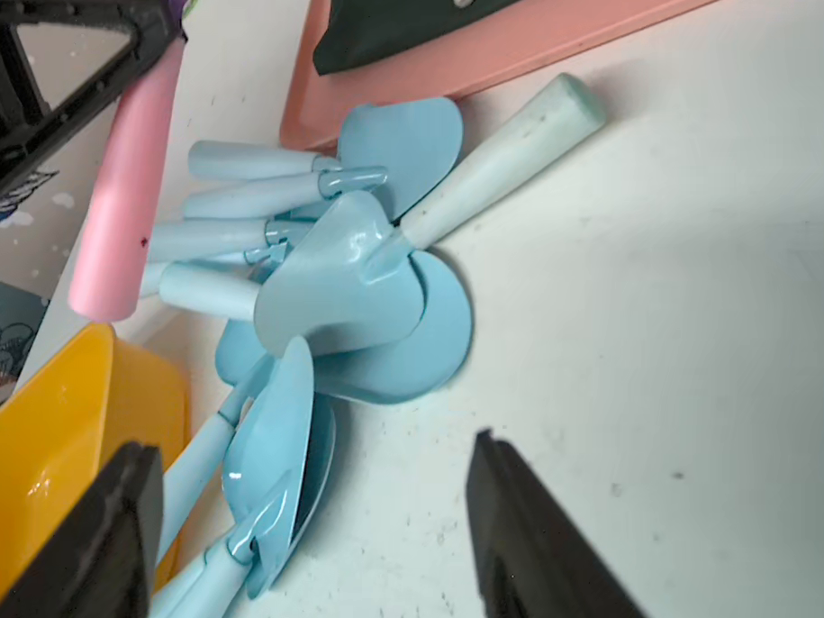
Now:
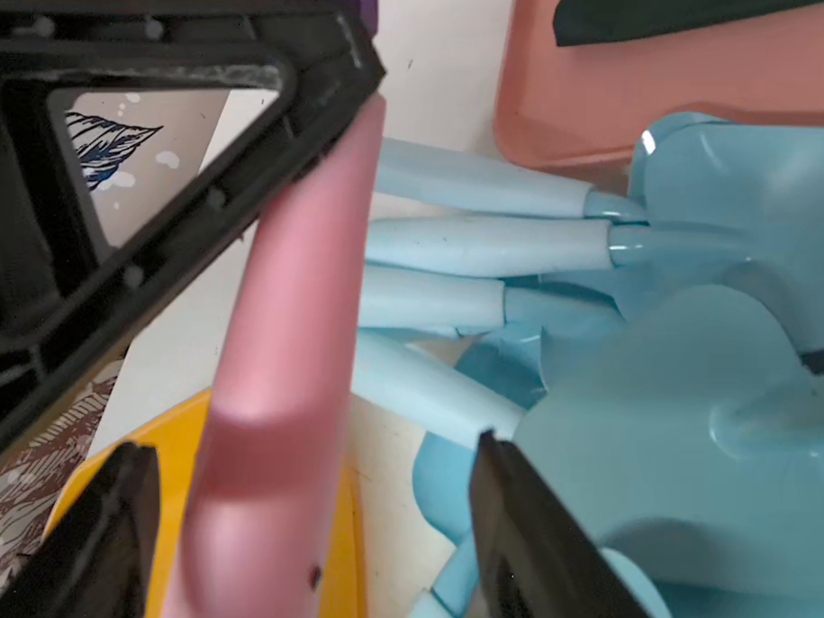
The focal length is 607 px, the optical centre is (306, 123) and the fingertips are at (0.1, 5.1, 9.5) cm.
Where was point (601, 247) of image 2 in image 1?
[315, 186]
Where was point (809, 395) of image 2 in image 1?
[391, 239]
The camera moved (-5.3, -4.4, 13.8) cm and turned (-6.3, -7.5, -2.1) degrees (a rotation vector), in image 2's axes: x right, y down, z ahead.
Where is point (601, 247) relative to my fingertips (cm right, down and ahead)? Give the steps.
Same point in image 1: (315, 186)
Lens distortion: small
With the camera's turn undone = (315, 186) rotated by (6.3, 7.5, 2.1) degrees = (394, 121)
Shift in x = 394 - 601 = -207 px
Pixels from centre = 394 - 306 = 88 px
Depth = (focal length · move right - pixels from centre · move ahead) / shift = (607 · (-5.3) - 88 · 13.8) / (-207) = (-3217.1 - 1214.4) / (-207) = -4431.5 / (-207) = 21.4 cm
Right of the camera ≈ 10.4 cm
Down from the camera ≈ 4.1 cm
From the fingertips = (right, down, depth) - fingertips = (10.4, 4.1, 21.4) - (0.1, 5.1, 9.5) = (10.3, -1.0, 11.9) cm
Between the fingers? no
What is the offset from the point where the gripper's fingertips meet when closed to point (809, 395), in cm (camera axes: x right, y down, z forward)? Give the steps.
Same point in image 1: (391, 239)
Lens distortion: small
With the camera's turn undone = (391, 239) rotated by (6.3, 7.5, 2.1) degrees = (469, 178)
Shift in x = 469 - 809 = -340 px
Pixels from centre = 469 - 306 = 163 px
Depth = (focal length · move right - pixels from centre · move ahead) / shift = (607 · (-5.3) - 163 · 13.8) / (-340) = (-3217.1 - 2249.4) / (-340) = -5466.5 / (-340) = 16.1 cm
Right of the camera ≈ 13.3 cm
Down from the camera ≈ 6.8 cm
From the fingertips = (right, down, depth) - fingertips = (13.3, 6.8, 16.1) - (0.1, 5.1, 9.5) = (13.2, 1.7, 6.6) cm
Between the fingers? no
